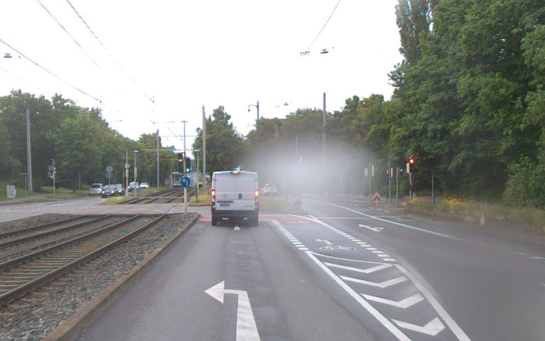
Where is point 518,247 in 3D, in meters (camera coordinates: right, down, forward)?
(6.79, 2.02, 19.41)

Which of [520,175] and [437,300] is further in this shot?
[520,175]

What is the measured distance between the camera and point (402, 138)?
3945cm

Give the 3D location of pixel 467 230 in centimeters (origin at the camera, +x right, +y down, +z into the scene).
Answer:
(743, 218, 2673)

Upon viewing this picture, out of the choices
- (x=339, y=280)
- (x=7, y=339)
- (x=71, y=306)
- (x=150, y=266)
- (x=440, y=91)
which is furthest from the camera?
(x=440, y=91)

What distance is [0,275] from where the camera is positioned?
14.3m

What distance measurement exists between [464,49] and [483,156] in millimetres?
5302

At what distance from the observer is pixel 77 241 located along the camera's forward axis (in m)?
22.7

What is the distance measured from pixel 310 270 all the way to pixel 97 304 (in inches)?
239

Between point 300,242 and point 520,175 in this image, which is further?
point 520,175

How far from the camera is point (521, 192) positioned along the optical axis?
33324 mm

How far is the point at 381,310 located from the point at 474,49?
29483 millimetres

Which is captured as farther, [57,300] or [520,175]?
[520,175]

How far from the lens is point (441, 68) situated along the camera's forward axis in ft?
125

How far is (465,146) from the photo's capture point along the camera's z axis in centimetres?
3664

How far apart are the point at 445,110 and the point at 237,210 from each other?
14908mm

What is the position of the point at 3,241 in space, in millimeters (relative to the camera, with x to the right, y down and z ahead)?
(-9467, 2365, 24272)

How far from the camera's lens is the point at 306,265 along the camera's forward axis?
47.1ft

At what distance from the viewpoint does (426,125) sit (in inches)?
1503

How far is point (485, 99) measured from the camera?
3398 cm

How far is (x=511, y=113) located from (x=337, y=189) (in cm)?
4705

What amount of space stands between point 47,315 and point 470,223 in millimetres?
23144

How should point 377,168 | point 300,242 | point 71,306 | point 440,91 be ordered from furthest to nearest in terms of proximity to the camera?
point 377,168, point 440,91, point 300,242, point 71,306
